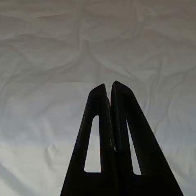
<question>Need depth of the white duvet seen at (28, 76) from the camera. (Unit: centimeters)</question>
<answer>52.7 cm</answer>
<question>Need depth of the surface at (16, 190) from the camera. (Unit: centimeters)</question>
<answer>48.6 cm</answer>
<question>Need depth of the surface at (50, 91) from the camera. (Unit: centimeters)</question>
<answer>49.2 cm</answer>
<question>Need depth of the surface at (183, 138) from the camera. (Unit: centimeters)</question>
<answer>45.3 cm</answer>
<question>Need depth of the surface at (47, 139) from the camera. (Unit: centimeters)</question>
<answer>44.4 cm</answer>
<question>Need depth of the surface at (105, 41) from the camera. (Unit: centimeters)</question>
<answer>63.3 cm</answer>
